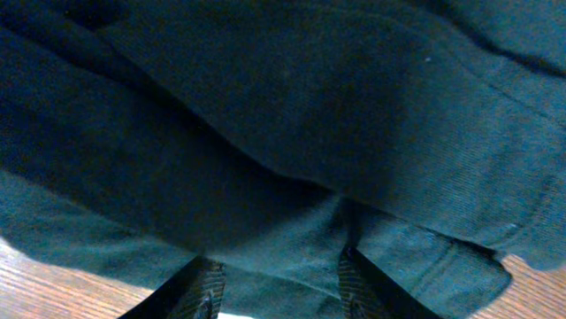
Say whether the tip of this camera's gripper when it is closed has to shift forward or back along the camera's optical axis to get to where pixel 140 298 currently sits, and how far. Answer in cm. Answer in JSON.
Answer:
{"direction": "forward", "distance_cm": 2.1}

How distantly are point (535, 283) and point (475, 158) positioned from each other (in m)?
0.078

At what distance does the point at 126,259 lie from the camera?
0.093 metres

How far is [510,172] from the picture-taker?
8.6cm

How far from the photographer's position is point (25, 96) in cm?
6.8

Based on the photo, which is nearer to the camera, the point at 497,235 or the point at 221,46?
the point at 221,46

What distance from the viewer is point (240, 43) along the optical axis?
0.070 meters

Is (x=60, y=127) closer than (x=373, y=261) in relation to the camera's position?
Yes

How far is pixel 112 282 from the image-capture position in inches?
4.42

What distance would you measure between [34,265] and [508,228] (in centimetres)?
16.8

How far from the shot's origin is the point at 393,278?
10.1 cm

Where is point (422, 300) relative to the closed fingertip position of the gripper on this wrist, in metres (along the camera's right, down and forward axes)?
(0.052, 0.017, 0.010)

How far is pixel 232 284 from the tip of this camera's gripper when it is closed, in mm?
23

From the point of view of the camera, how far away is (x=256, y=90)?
0.073m

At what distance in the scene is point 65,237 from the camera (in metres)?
0.087

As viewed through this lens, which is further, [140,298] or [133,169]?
[140,298]

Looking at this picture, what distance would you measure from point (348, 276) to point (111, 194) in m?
0.072

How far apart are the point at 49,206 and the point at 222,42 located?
6.8 centimetres

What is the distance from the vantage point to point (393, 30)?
71 mm

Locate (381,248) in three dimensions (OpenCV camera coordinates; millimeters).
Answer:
(34, 30, 97)

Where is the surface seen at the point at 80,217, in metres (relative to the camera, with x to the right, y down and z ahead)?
(-0.059, 0.017, 0.084)

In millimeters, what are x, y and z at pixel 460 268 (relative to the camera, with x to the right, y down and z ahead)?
(62, 38, 98)

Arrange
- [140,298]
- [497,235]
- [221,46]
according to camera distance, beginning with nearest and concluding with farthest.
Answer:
[221,46] < [497,235] < [140,298]

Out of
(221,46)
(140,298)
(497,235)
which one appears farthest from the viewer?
(140,298)

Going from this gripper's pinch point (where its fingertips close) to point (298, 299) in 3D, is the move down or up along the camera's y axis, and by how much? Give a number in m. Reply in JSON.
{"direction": "down", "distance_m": 0.018}

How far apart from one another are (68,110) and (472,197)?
11.5cm
